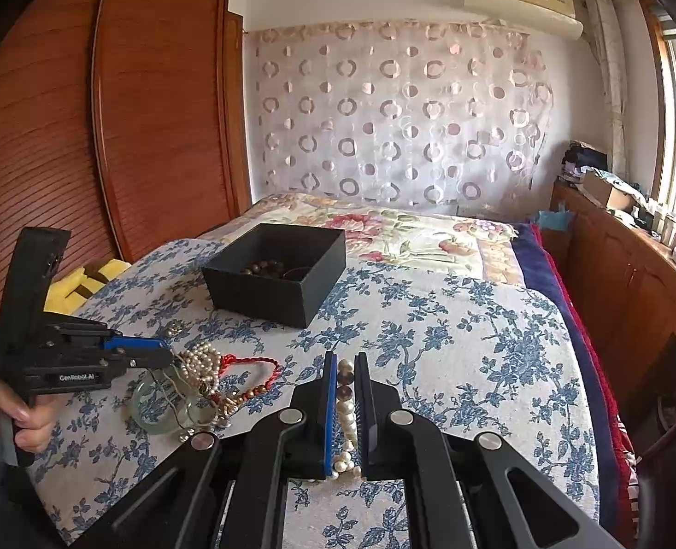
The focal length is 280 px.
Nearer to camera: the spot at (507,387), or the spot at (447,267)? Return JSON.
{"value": "spot at (507,387)"}

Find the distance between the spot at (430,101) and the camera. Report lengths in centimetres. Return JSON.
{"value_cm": 166.0}

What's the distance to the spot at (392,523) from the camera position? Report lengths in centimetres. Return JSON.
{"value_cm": 12.1}

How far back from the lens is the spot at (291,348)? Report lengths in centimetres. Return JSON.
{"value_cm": 26.1}

